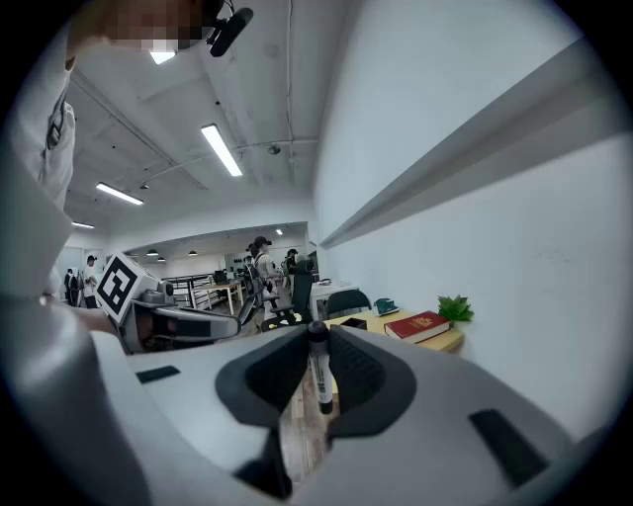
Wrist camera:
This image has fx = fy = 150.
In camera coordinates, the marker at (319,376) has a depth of 11 cm.
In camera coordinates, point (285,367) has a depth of 7 cm.
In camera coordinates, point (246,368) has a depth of 5 cm.
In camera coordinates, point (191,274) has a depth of 424 cm.
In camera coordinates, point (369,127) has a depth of 75 cm.
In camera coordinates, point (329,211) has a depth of 209 cm.
